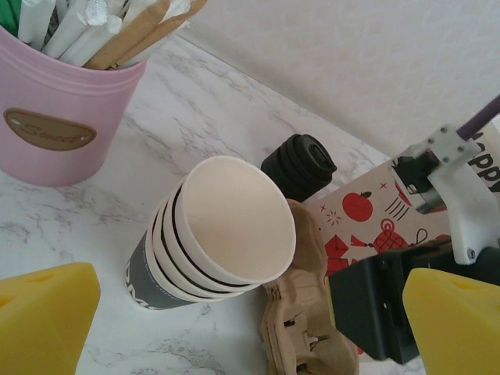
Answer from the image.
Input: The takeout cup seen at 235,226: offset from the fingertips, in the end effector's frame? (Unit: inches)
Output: It's 0.6 in to the left, 3.2 in down and 5.3 in forward in the gripper's frame.
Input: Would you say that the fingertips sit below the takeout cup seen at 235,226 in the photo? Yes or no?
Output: Yes.
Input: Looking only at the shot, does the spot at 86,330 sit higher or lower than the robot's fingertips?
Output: In the shot, the spot at 86,330 appears lower than the robot's fingertips.
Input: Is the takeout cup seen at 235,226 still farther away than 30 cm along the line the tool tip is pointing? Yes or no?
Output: no
